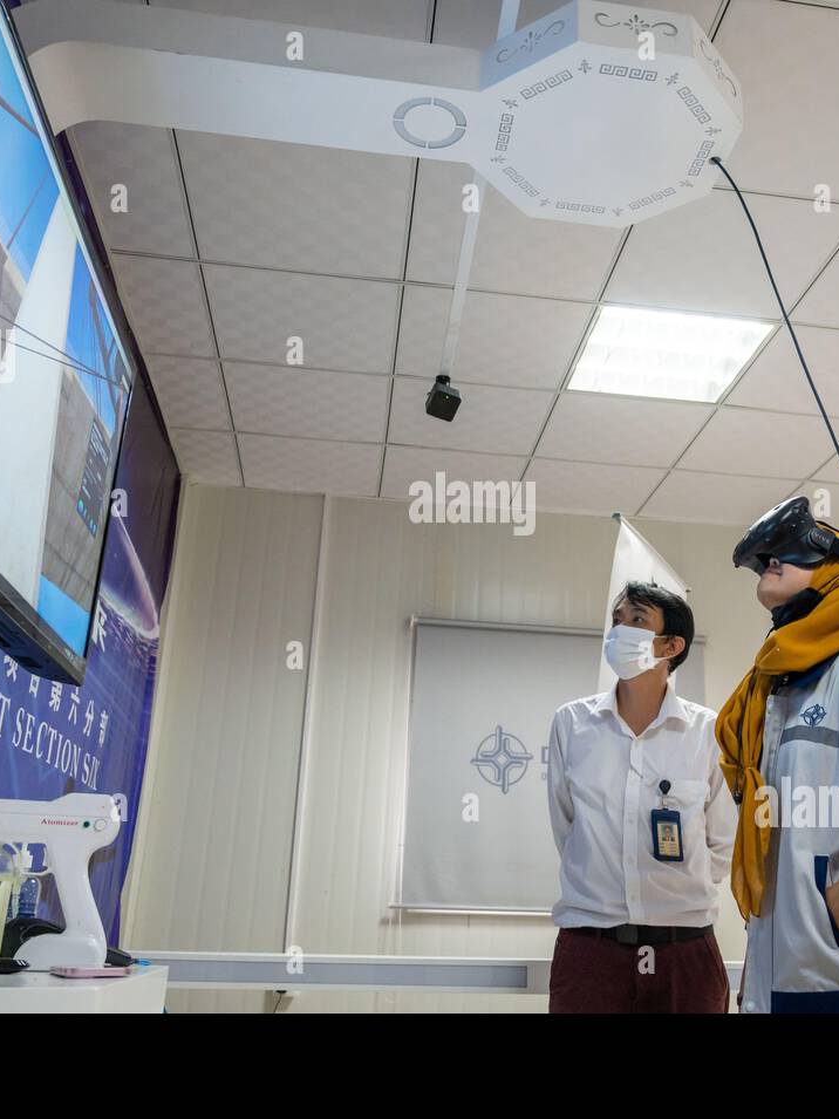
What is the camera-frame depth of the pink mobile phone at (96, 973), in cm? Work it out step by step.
Edges: (49, 973), (132, 972)
Real size across the view ≈ 10.4 cm
Size in pixels = √((132 - 49)² + (973 - 972)²) = 83 px
Focal length ≈ 950 px
Depth = focal length · real size / size in pixels = 950 · 10.4 / 83 = 119.0 cm
